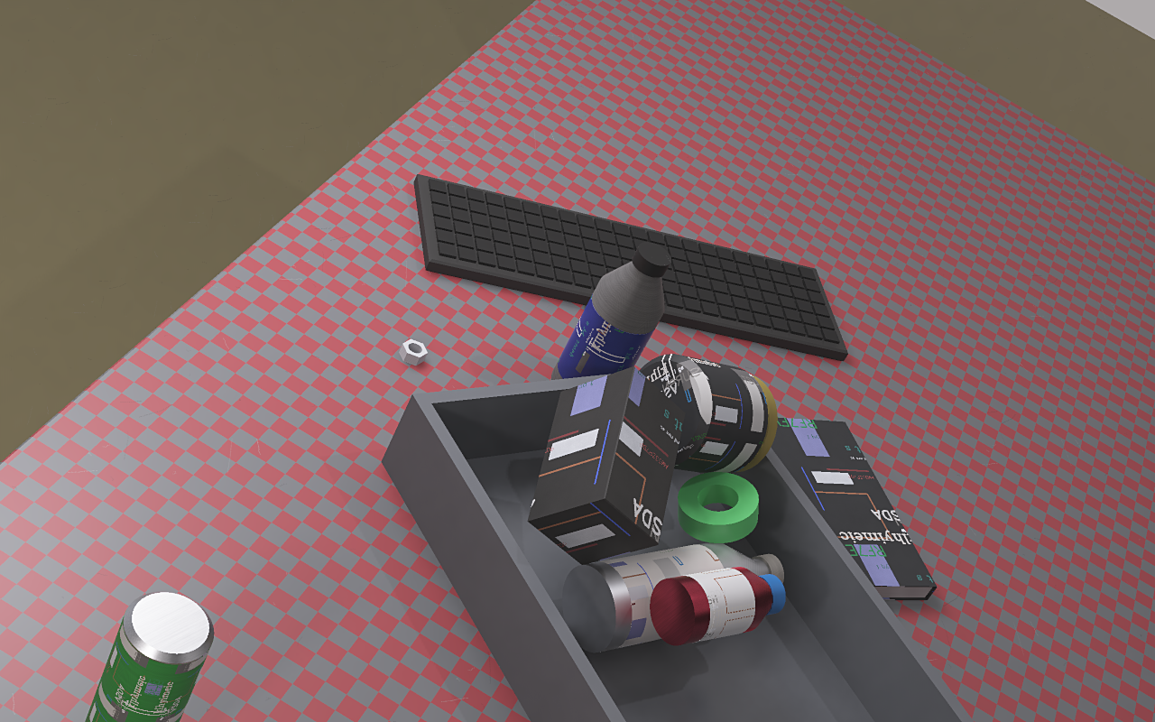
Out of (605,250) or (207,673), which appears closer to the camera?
(207,673)

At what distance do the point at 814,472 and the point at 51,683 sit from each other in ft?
2.333

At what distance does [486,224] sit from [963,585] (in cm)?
54.0

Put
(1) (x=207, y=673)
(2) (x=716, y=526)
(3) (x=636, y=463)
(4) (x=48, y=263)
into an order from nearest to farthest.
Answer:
(1) (x=207, y=673)
(3) (x=636, y=463)
(2) (x=716, y=526)
(4) (x=48, y=263)

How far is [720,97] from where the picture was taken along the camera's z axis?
2096 mm

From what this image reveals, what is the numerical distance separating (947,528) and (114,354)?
1506 millimetres

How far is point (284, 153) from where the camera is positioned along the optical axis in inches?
129.41

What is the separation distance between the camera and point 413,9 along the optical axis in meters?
3.856

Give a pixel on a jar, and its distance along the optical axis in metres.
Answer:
(716, 412), 1.396 metres

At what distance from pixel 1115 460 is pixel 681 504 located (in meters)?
0.633

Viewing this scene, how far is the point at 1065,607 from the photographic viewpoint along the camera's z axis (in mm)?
1631

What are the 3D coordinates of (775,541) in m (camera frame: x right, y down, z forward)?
(0.163, 0.148, 1.495)

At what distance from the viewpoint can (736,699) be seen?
137.9 cm

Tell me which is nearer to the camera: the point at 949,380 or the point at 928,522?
the point at 928,522

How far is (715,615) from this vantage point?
1307 millimetres

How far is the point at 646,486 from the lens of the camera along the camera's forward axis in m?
1.314

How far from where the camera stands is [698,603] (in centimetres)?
129.8

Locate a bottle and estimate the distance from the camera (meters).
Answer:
(714, 604), 1.307 meters

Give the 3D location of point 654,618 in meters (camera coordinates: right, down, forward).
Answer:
(0.056, 0.188, 1.328)
